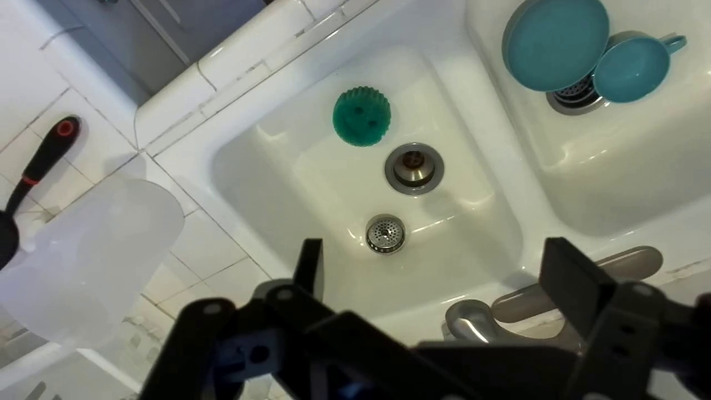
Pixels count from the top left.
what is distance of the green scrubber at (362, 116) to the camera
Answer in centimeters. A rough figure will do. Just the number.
69
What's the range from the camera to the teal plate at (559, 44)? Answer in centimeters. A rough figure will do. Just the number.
61
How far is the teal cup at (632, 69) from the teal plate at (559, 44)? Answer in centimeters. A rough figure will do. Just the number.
12
